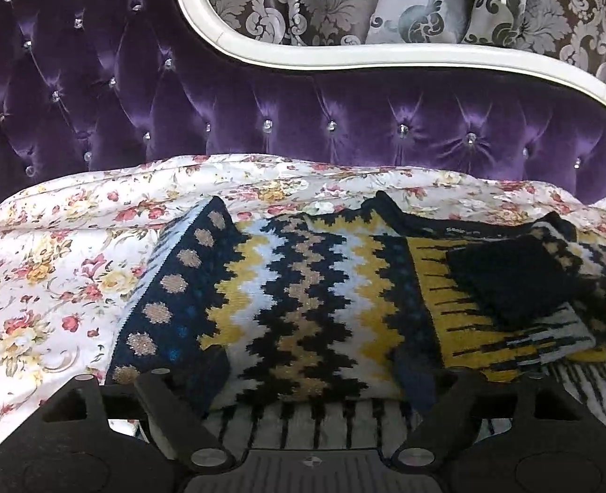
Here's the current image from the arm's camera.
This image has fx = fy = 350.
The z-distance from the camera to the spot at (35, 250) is 9.2 in.
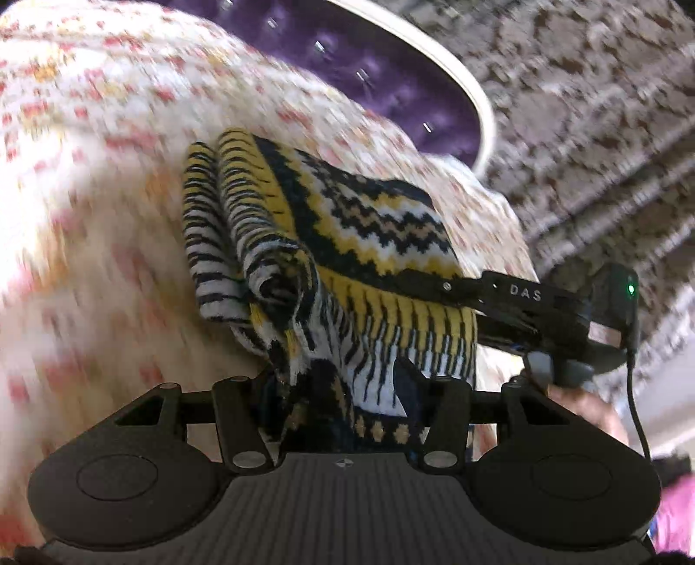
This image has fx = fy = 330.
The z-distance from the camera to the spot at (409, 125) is 22.8 in.
